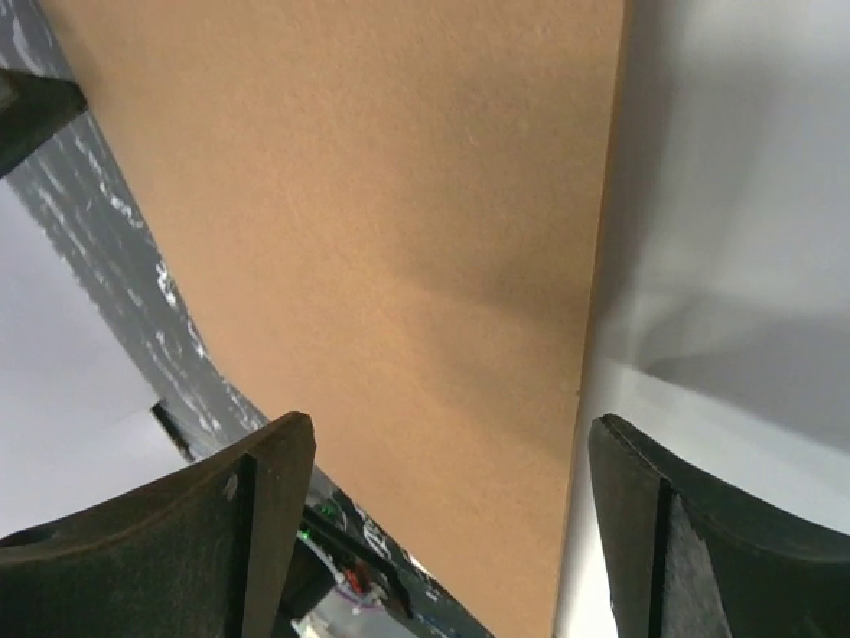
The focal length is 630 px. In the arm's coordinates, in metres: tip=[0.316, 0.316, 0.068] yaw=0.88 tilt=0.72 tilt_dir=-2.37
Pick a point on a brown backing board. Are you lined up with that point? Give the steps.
Brown backing board: at (358, 140)
Where the gripper would land if lowered straight down: (553, 330)
Error right in the picture ≈ -0.072 m
Error up in the picture ≈ 0.032 m
Picture right, in the arm's axes = (cos(yaw), sin(yaw)) = (cos(0.88), sin(0.88)) = (0.637, 0.771)
Picture up, in the arm's axes = (-sin(yaw), cos(yaw)) = (-0.771, 0.637)
Move = error right × picture right + error up × picture up = -0.072 × (0.637, 0.771) + 0.032 × (-0.771, 0.637) = (-0.071, -0.035) m
New position = tip + move = (0.316, 0.316) + (-0.071, -0.035) = (0.245, 0.281) m
Length of the move = √((-0.071)² + (-0.035)²) = 0.079 m
Lined up (within 0.02 m)? 0.079 ≥ 0.02, so no
